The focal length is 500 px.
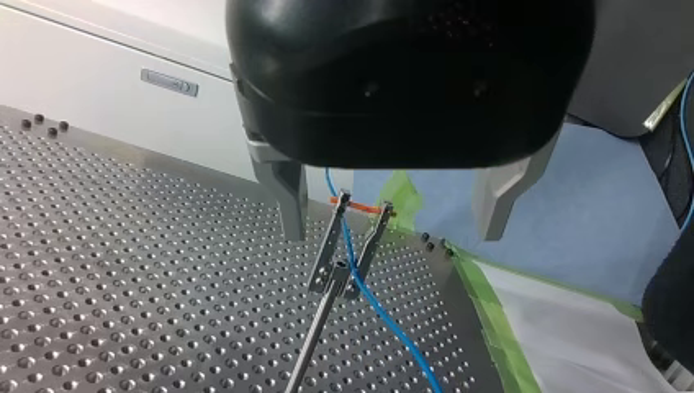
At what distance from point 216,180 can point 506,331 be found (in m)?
0.41

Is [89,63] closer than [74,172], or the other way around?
[74,172]

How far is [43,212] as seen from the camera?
0.46 meters

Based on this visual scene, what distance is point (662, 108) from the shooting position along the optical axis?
110.6 cm

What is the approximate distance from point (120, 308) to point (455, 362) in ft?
0.97

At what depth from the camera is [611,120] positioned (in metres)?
1.16

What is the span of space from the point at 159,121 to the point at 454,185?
2.042 feet

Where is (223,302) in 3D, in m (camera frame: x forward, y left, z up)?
(0.429, 0.111, -0.078)

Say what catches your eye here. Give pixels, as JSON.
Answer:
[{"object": "blue cable", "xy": [385, 316]}]

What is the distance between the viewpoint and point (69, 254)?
16.33 inches

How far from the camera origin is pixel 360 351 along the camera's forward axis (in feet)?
1.42

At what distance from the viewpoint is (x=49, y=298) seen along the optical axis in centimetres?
36.2

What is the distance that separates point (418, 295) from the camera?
569 millimetres

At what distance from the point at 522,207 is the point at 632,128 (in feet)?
1.30

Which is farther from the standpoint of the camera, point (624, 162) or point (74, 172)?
point (624, 162)

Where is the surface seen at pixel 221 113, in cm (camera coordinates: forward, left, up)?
(105.8, 27.8, 20.9)

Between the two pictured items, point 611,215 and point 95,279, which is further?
point 611,215

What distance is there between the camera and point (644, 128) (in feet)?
3.71
